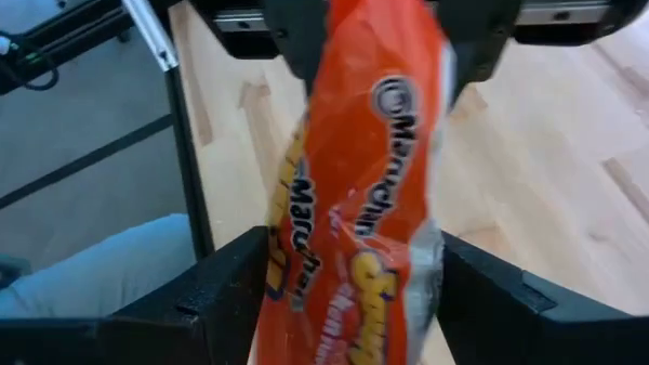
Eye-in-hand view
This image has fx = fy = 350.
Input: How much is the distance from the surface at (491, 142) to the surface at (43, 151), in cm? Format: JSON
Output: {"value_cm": 189.4}
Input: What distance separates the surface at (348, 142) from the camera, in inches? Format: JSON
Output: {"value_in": 3.3}
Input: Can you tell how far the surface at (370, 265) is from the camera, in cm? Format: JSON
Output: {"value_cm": 8.1}
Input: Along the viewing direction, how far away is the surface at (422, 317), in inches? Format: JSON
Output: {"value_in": 3.3}
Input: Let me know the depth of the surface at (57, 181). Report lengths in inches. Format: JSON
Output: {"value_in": 57.5}
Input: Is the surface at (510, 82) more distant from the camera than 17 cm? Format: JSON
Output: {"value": true}
